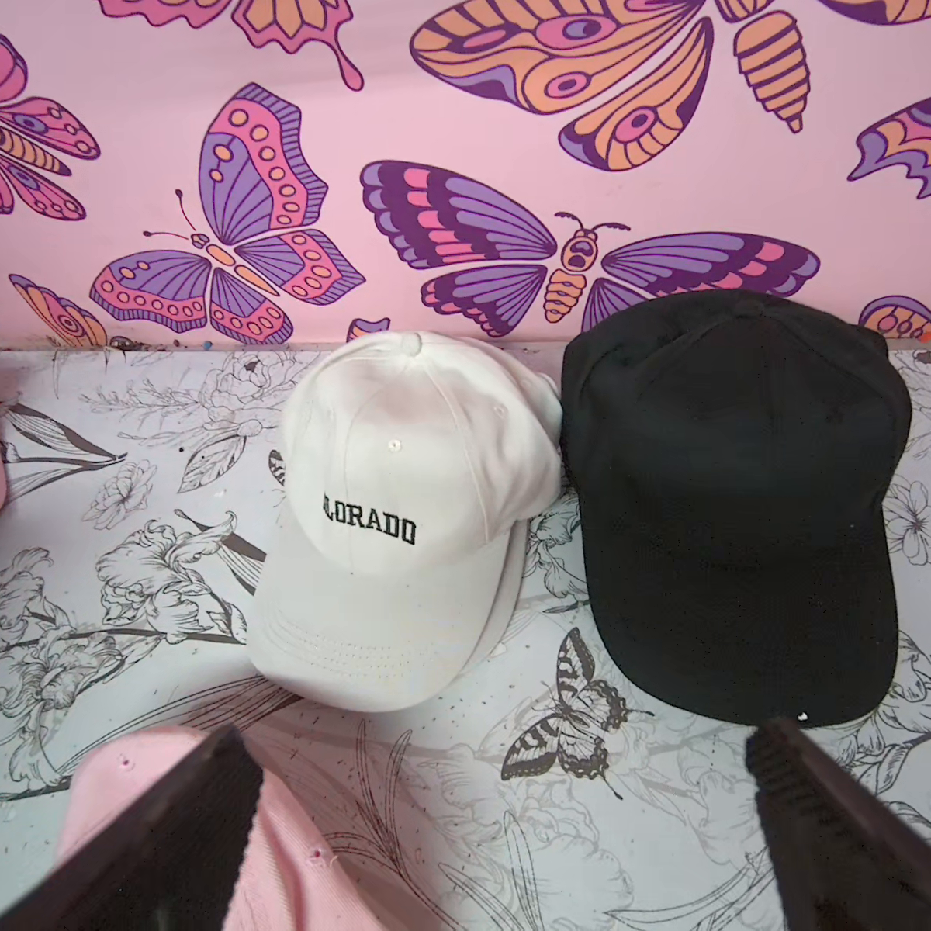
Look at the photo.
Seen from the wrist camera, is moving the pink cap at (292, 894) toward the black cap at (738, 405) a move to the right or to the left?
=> right
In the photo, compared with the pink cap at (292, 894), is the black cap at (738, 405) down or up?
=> up
